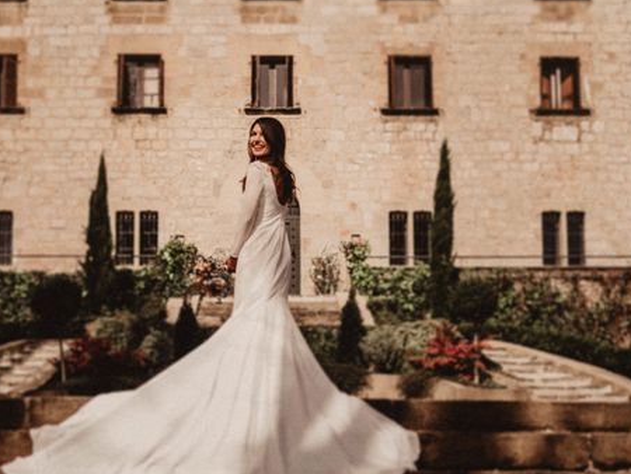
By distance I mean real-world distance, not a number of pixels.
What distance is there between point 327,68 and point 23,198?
787cm

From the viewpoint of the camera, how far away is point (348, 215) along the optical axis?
19342mm

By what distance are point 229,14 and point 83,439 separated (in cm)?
1607

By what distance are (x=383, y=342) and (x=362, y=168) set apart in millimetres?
7303

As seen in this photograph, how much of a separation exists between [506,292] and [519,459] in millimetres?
12371

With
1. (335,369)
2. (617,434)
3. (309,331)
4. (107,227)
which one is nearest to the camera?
(617,434)

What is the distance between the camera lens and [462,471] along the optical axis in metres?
5.45

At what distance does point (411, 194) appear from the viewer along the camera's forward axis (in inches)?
778

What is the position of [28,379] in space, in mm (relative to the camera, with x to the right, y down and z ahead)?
(-4037, 2004, 11733)

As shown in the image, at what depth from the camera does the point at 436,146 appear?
65.8 ft

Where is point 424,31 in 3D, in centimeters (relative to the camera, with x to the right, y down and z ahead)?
(263, -499, 2035)

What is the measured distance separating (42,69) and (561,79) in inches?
497

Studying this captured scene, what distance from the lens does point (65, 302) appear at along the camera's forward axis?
39.7 ft

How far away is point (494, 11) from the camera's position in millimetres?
20435

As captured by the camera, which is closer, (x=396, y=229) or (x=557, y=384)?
(x=557, y=384)

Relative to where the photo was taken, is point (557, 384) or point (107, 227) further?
point (107, 227)

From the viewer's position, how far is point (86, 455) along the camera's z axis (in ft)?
16.6

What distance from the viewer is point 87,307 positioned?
16861mm

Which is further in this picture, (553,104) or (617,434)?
(553,104)

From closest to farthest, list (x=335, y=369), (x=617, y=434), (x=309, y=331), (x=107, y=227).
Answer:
(x=617, y=434)
(x=335, y=369)
(x=309, y=331)
(x=107, y=227)

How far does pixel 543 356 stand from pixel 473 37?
975cm

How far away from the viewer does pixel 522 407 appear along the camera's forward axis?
254 inches

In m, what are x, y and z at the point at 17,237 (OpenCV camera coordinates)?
(-7.01, 0.02, 19.48)
